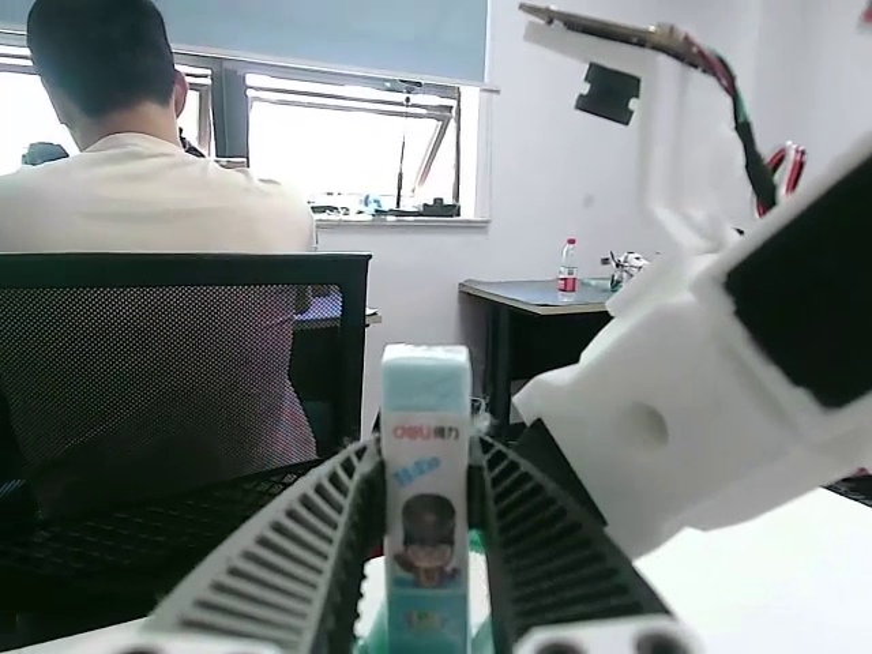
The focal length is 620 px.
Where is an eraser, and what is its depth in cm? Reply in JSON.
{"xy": [425, 410], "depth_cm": 12.5}
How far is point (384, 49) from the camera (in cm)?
233.4
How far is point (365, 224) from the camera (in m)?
2.400
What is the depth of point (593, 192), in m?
2.783
